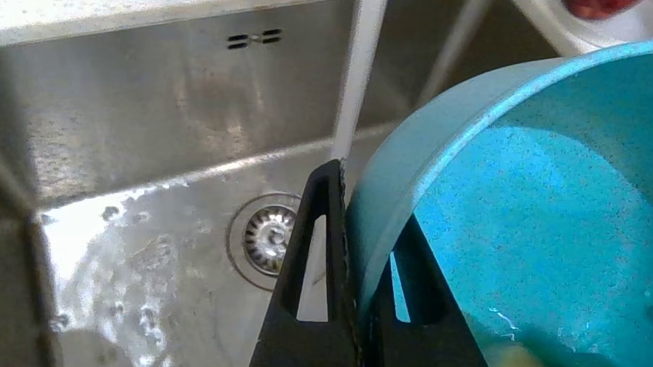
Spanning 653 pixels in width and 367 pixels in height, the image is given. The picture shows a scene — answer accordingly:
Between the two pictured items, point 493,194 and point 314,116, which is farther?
point 314,116

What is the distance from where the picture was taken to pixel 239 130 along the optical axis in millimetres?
494

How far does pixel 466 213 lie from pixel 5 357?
0.321 meters

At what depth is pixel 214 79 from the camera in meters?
0.426

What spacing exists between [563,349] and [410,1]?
1.192 ft

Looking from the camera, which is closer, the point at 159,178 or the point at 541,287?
the point at 541,287

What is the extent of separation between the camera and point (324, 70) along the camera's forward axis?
1.566 ft

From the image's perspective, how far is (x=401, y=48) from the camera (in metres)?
0.501

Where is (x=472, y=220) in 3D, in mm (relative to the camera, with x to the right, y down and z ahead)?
(50, 13, 164)

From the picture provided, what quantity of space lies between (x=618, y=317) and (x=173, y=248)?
387 millimetres

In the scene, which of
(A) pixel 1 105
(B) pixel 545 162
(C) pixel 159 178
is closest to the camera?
(B) pixel 545 162

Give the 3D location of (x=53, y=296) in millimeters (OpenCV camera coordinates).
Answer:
(-247, 101, 411)

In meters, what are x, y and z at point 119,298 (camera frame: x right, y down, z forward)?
(-0.191, 0.106, 0.422)

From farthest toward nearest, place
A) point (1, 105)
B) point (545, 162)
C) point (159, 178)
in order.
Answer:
point (159, 178), point (1, 105), point (545, 162)

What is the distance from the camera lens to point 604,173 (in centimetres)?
16.3

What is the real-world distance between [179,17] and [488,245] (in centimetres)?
30.0

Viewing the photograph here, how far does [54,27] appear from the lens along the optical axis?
329 millimetres

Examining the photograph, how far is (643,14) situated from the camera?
44.5 cm

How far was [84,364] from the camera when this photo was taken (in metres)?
0.384

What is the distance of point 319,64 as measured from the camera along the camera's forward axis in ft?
1.533

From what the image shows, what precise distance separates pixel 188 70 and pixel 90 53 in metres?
0.081

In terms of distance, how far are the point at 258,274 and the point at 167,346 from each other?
4.20 inches

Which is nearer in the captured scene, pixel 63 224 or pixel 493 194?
pixel 493 194
